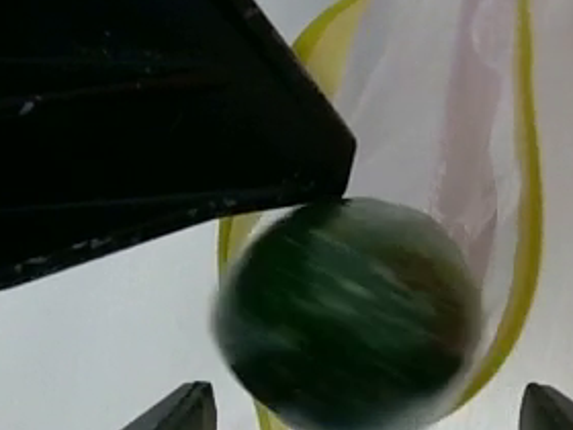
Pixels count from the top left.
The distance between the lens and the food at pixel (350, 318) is 0.13 m.
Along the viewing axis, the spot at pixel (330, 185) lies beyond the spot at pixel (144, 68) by 0.03 m.
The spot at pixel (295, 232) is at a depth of 0.14 m.
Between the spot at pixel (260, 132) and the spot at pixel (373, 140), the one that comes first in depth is the spot at pixel (260, 132).
